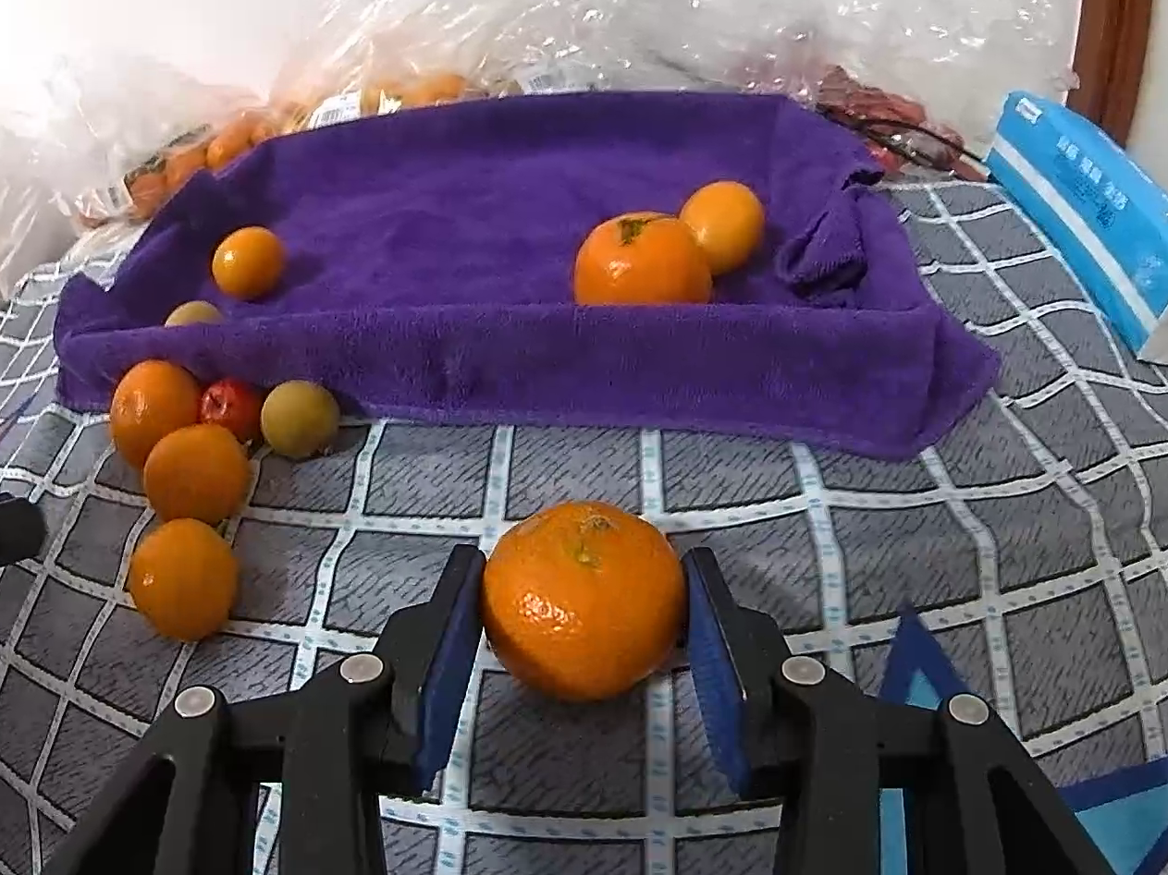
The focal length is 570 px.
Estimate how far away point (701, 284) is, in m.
0.165
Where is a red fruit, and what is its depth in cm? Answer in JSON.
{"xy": [229, 403], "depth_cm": 16.0}
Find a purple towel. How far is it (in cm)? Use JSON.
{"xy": [430, 232], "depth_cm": 24.5}
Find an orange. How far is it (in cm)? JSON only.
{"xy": [584, 587], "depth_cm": 9.9}
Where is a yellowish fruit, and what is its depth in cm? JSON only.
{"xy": [301, 416], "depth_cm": 15.8}
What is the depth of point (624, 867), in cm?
8.6
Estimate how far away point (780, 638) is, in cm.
8.5
